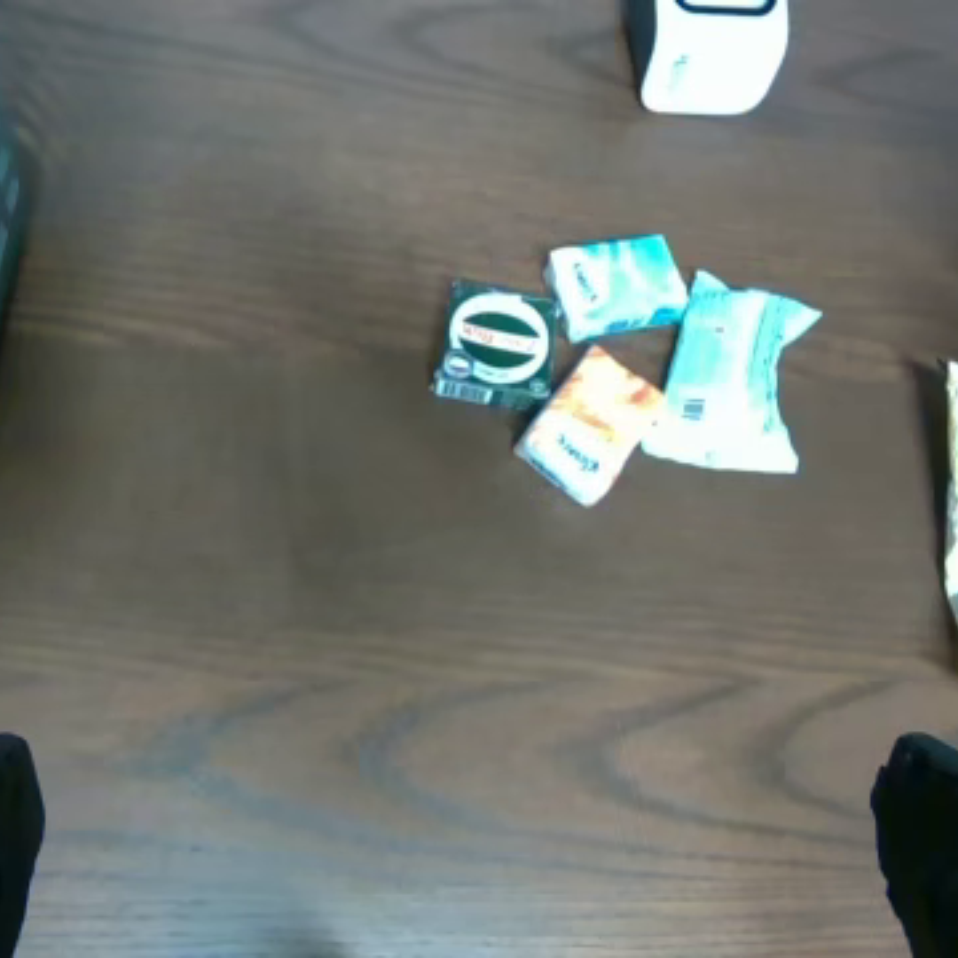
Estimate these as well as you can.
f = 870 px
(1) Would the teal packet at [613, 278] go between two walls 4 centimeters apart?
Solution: no
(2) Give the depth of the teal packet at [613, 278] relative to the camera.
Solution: 49.6 centimeters
